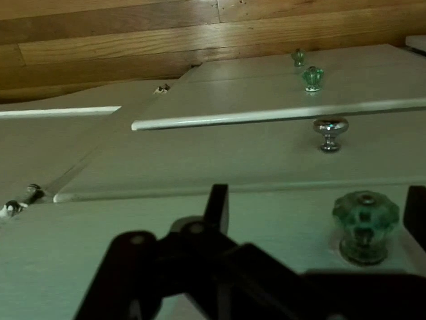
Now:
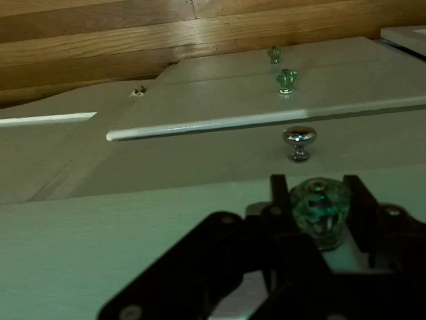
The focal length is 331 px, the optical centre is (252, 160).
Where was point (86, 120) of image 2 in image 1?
[110, 113]
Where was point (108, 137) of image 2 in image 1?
[133, 127]
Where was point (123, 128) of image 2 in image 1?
[149, 119]
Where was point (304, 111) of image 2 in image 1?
[331, 107]
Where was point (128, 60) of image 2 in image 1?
[152, 61]
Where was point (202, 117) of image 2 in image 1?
[227, 110]
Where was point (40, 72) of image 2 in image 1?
[66, 71]
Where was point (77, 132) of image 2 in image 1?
[102, 123]
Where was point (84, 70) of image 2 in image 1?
[109, 70]
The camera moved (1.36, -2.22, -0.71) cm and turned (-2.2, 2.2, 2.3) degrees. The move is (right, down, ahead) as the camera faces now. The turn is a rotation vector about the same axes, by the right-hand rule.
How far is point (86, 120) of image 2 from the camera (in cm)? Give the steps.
Same point in image 1: (110, 113)
Lens distortion: small
Corrected for the turn = (110, 113) rotated by (2.2, -2.2, -2.3) degrees = (92, 105)
Parallax in y = 105 − 120 = -15 px
Pixels from centre = 105 − 160 = -55 px
Depth = (focal length × move down − pixels from centre × move ahead) ÷ parallax = (331 × (-2.22) − (-55) × (-0.71)) ÷ (-15) = (-734.82 − 39.05) ÷ (-15) = -773.87 ÷ (-15) = 51.6 cm
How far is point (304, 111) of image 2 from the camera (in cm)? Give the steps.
Same point in image 1: (331, 107)
Lens distortion: small
Corrected for the turn = (331, 107) rotated by (2.2, -2.2, -2.3) degrees = (316, 91)
Parallax in y = 91 − 111 = -20 px
Pixels from centre = 91 − 160 = -69 px
Depth = (focal length × move down − pixels from centre × move ahead) ÷ parallax = (331 × (-2.22) − (-69) × (-0.71)) ÷ (-20) = (-734.82 − 48.99) ÷ (-20) = -783.81 ÷ (-20) = 39.2 cm
